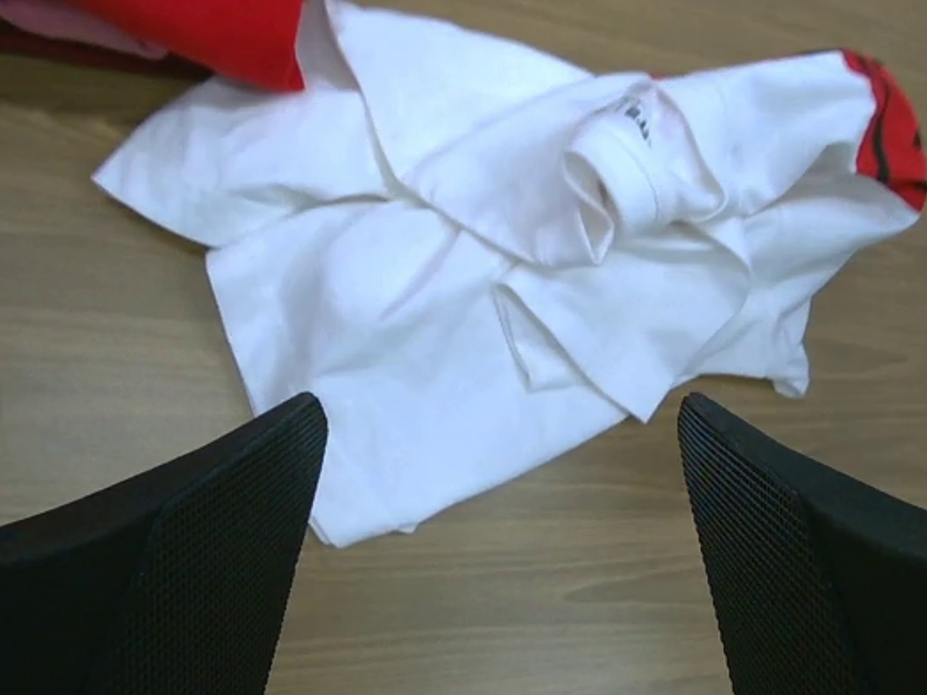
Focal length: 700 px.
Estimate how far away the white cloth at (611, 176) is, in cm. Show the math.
Actual span ≈ 32.9 cm
Opposite edges: (221, 312), (871, 86)
Span in the image = √((871 - 221)² + (312 - 86)²) = 688 px
Distance from the camera = focal length × actual span / span in the image = 700 × 32.9 / 688 = 33.5 cm
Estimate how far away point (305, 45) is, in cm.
33.6
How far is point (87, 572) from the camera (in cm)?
7.1
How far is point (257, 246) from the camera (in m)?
0.312
